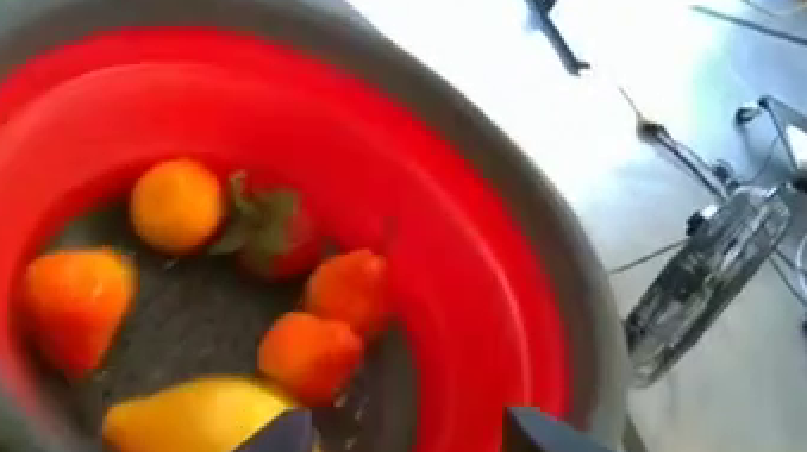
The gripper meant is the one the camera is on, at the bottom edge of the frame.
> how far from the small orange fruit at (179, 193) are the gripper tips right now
17.0cm in a straight line.
